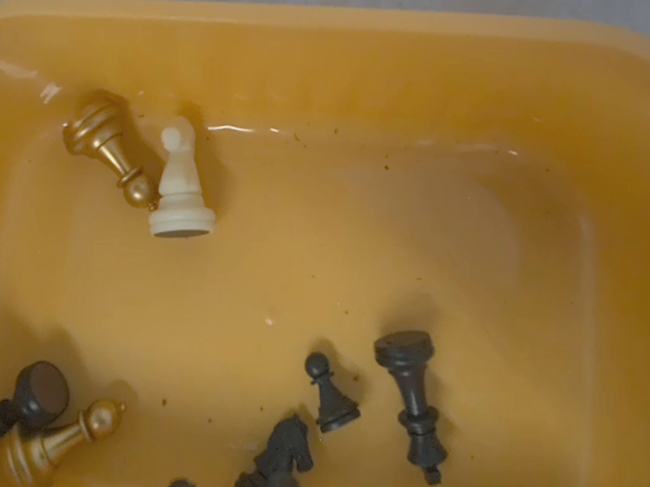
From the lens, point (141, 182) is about 190 mm away.
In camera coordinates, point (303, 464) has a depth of 195 mm.
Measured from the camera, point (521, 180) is 205 mm away.
